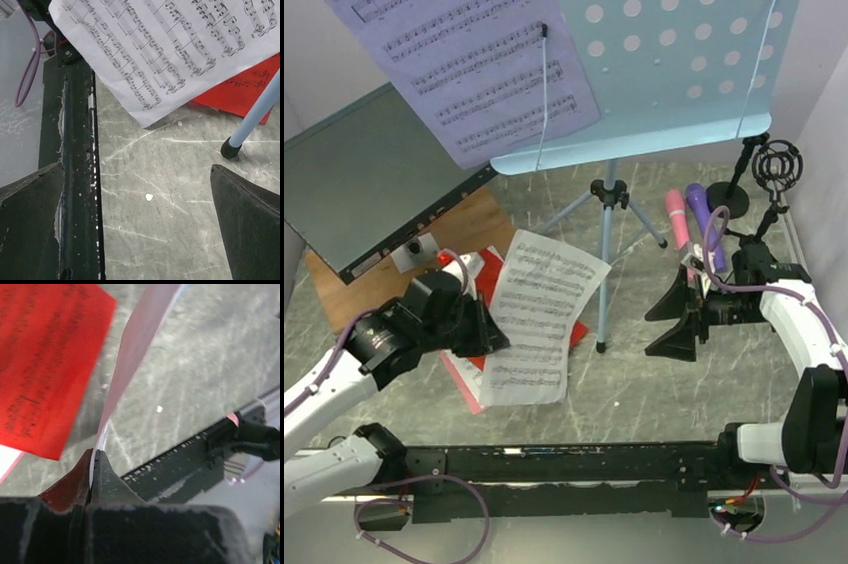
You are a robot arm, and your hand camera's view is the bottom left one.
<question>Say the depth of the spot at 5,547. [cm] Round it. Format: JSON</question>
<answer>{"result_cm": 3}</answer>
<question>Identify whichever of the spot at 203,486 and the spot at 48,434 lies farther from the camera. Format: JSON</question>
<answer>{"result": "spot at 203,486"}</answer>
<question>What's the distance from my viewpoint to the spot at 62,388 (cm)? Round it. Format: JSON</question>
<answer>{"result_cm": 27}</answer>
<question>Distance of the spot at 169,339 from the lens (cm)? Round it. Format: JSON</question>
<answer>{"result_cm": 38}</answer>
